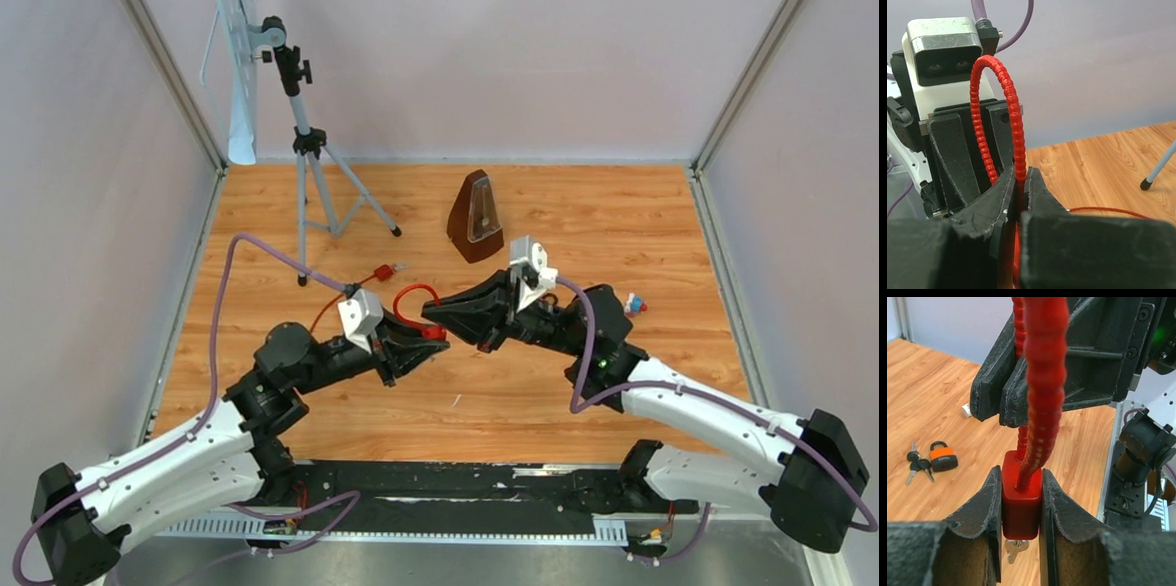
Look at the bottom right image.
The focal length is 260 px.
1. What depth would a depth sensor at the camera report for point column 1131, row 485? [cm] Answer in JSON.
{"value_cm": 51.4}
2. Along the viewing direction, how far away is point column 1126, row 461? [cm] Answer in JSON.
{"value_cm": 49.7}
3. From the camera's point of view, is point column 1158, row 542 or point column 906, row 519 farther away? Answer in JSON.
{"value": "point column 906, row 519"}
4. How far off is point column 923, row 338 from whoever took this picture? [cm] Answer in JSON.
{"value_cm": 86.9}
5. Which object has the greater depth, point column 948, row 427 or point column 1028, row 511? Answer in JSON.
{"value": "point column 948, row 427"}
